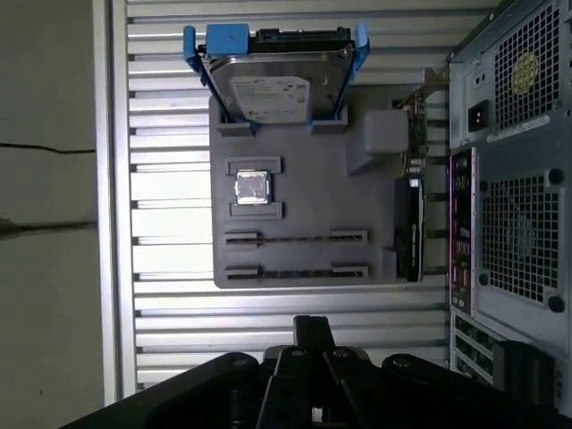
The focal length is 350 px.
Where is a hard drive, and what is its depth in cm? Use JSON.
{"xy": [273, 76], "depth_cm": 25.0}
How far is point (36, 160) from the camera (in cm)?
117.0
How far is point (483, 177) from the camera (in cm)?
30.5
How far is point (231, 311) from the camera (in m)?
0.381
